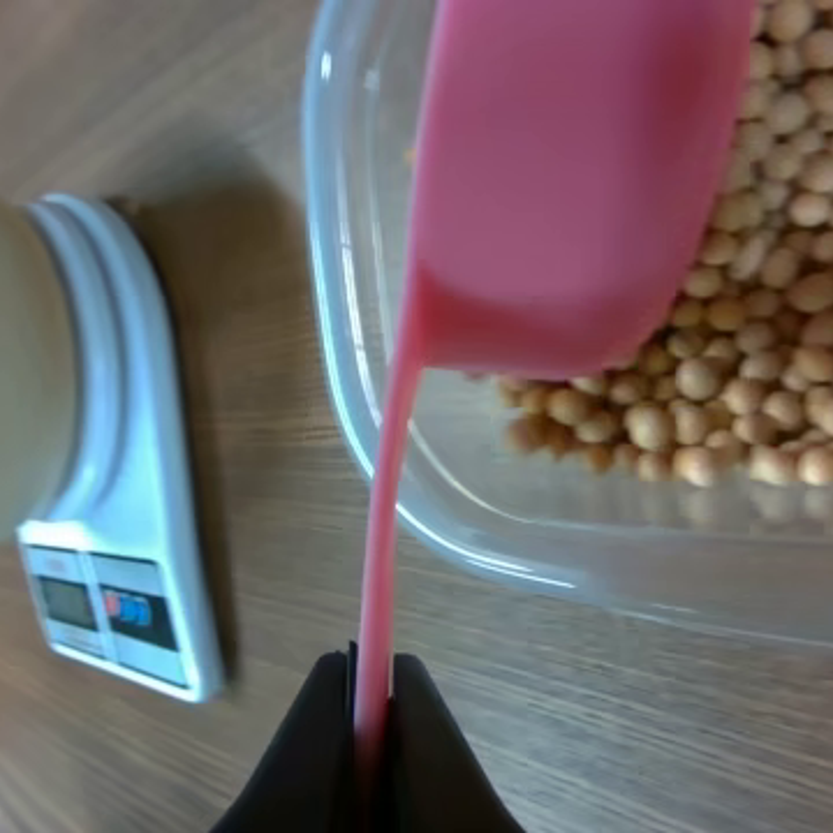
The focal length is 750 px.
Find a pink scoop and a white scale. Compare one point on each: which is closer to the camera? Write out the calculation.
Pink scoop: pixel (581, 89), depth ≈ 9.2 cm
White scale: pixel (109, 544), depth ≈ 32.2 cm
Comparison: 9.2 < 32.2
Closer to the camera: pink scoop
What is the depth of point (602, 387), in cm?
13.9
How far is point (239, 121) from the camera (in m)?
0.267
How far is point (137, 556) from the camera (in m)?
0.307
